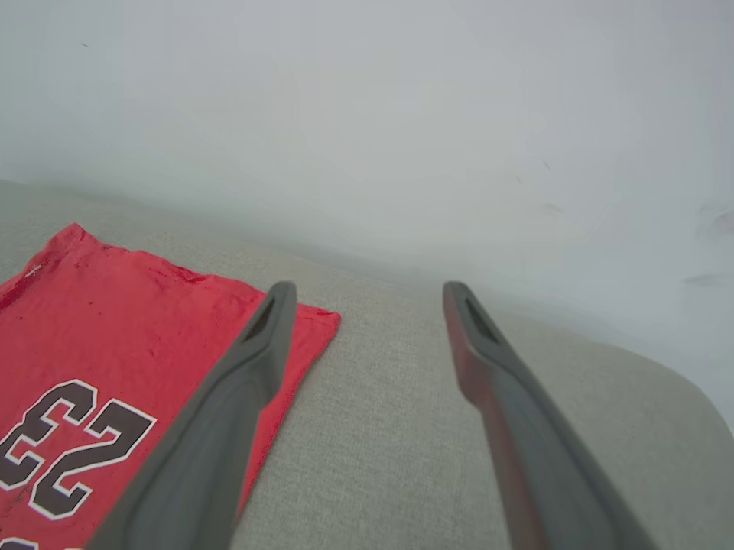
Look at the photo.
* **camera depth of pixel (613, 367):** 383 mm
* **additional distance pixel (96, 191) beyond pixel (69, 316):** 330 mm
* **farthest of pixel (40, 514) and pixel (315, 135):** pixel (315, 135)
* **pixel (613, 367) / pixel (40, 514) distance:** 498 mm
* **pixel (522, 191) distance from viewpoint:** 446 mm
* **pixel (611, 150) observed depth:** 387 mm
